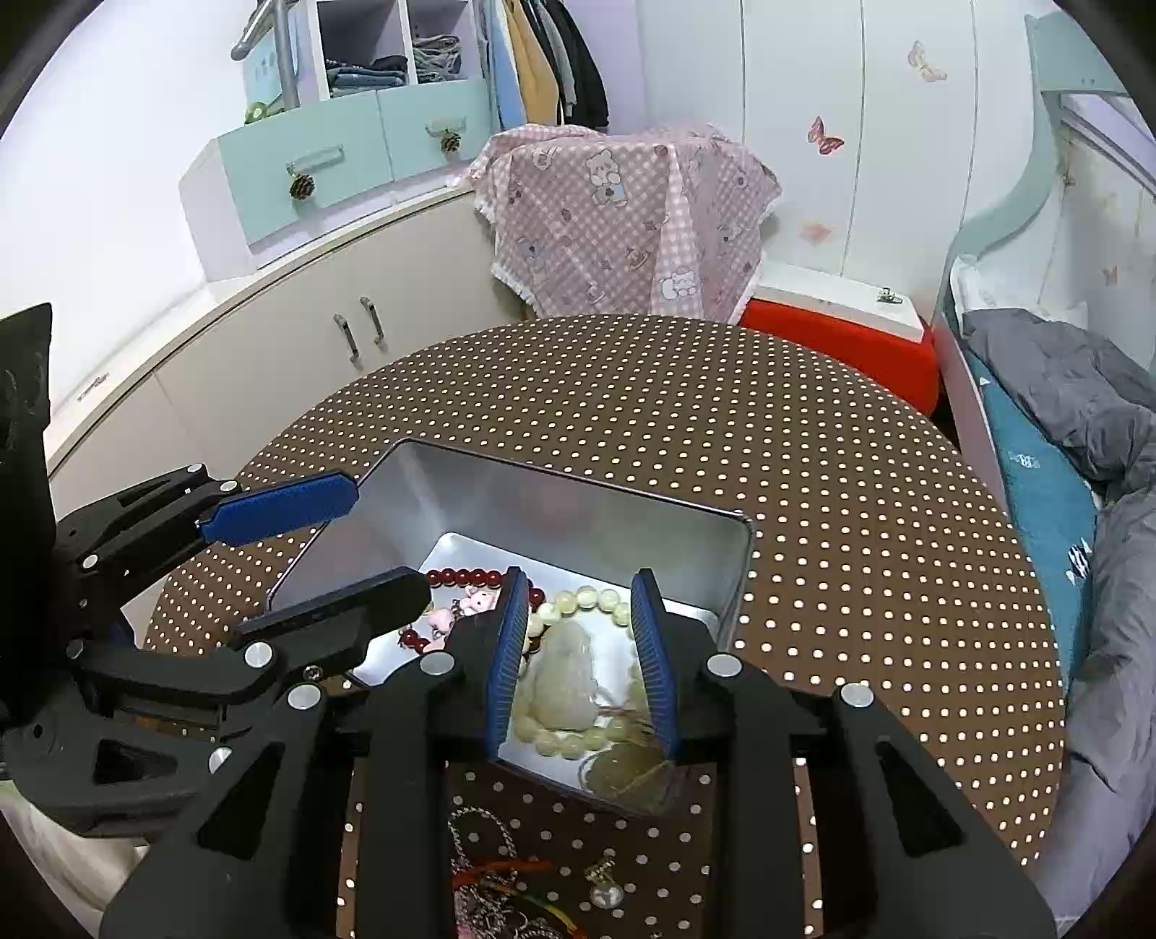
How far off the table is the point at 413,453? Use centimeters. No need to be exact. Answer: 6 centimetres
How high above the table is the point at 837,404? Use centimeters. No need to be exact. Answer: 0 centimetres
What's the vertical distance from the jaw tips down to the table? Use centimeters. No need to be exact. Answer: 6 centimetres
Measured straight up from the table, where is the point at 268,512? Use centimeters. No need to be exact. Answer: 9 centimetres
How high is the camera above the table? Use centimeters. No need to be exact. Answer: 18 centimetres
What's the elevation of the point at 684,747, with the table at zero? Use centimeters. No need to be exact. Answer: 9 centimetres
